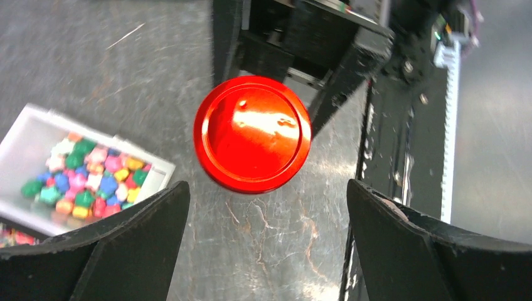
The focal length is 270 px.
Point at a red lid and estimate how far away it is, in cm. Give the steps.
Pixel: (251, 123)
Endpoints: (193, 134), (310, 134)
Apparent size = 310 − 193 = 117 px
True size ≈ 6.0 cm
Depth = focal length × true size ÷ apparent size = 270 × 6.0 ÷ 117 = 13.8 cm
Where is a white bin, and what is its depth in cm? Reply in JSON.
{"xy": [41, 128], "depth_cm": 33.8}
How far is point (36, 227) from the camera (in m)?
0.289
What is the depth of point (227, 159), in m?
0.133
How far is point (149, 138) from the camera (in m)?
0.393
